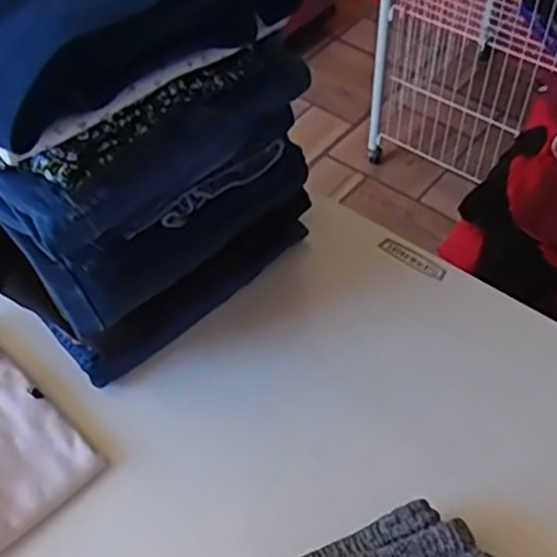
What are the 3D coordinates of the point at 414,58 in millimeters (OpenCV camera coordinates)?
(311, -499, 1613)

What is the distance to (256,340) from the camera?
791mm

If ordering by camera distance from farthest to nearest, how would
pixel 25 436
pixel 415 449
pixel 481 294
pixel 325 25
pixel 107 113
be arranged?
1. pixel 325 25
2. pixel 415 449
3. pixel 481 294
4. pixel 25 436
5. pixel 107 113

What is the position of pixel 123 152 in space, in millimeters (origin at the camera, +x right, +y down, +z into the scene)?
(-107, -86, 489)

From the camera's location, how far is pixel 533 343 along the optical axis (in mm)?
672

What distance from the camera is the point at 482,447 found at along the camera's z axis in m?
0.734

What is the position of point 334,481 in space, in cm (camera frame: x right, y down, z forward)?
(6.6, 24.0, 79.6)

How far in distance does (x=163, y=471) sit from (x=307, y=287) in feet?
0.897

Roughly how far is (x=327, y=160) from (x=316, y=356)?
1.170 meters

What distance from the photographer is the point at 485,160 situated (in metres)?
1.686

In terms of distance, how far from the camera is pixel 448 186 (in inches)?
70.30

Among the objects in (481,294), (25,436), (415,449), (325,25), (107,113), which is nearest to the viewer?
(107,113)

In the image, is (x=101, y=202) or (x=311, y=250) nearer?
(x=101, y=202)

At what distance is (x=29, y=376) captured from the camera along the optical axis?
631mm

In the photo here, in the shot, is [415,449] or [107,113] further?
[415,449]

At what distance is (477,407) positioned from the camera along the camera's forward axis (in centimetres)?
72.6

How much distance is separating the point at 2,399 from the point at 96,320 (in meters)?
0.142

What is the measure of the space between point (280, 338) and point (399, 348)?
13.7 centimetres

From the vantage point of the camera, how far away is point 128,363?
638 millimetres

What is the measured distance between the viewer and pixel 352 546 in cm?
50.6

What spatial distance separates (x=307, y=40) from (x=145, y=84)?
198.7cm

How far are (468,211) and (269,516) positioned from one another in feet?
2.015
